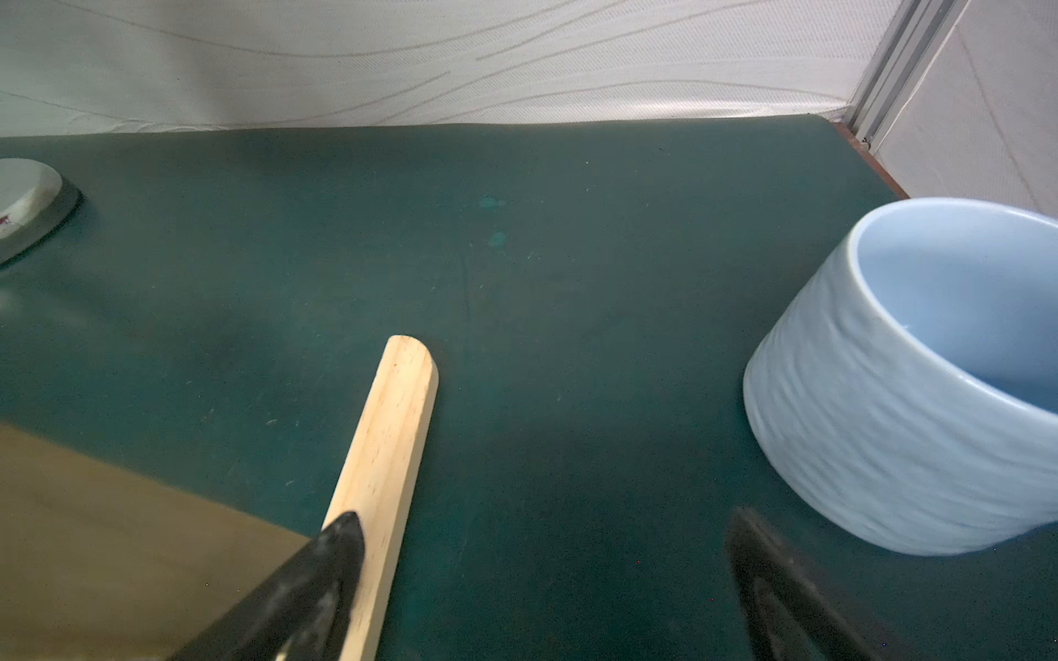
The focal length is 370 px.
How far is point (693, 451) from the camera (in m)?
0.18
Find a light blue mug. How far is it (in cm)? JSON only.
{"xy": [901, 379], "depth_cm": 11.3}
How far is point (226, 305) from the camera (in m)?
0.25
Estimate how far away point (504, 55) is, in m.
0.37
